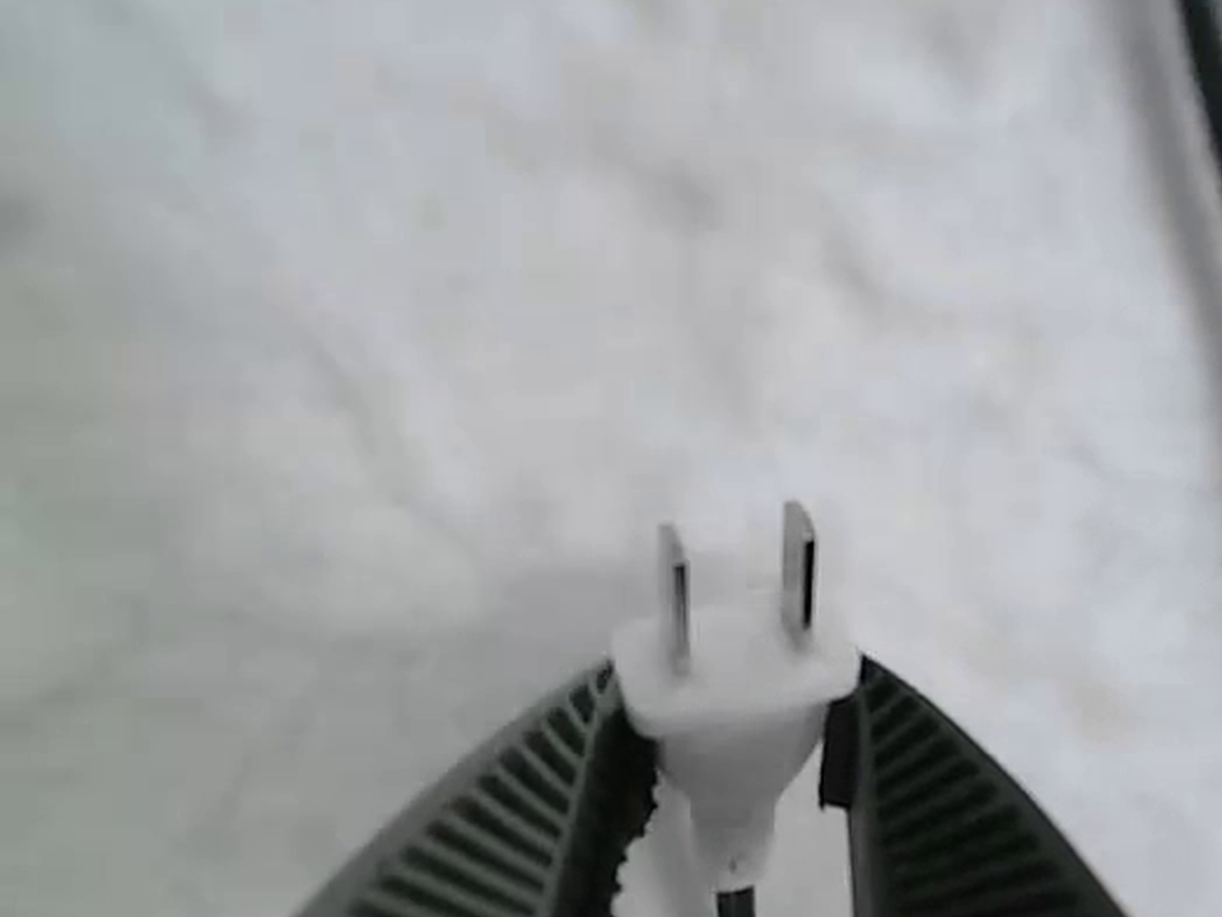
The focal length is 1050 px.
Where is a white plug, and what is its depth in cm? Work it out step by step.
Pixel: (733, 684)
Edges: (638, 730), (856, 654)
Size in pixels = √((856 − 638)² + (730 − 654)²) = 231 px
Actual size ≈ 2.5 cm
Depth = focal length × actual size / size in pixels = 1050 × 2.5 / 231 = 11.4 cm
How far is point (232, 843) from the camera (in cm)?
15.1
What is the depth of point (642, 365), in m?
0.120
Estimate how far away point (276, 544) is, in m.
0.131
